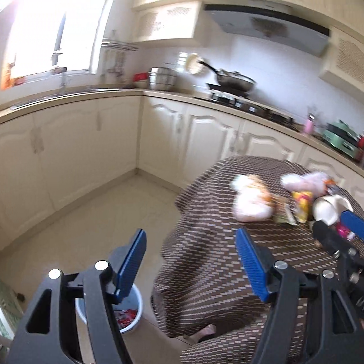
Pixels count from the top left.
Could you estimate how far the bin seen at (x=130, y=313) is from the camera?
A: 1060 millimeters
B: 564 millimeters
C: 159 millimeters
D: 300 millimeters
B
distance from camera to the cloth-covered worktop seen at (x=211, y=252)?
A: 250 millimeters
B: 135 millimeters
A
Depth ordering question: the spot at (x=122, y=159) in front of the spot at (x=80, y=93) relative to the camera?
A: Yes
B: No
B
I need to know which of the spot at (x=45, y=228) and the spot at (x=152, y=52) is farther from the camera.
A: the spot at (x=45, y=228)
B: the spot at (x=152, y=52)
B
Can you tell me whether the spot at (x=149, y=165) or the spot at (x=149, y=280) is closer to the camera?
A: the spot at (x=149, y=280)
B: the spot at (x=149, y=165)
A
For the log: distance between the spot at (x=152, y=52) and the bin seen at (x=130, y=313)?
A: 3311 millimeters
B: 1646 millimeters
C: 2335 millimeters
C
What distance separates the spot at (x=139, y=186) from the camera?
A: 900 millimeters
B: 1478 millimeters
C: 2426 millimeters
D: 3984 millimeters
B
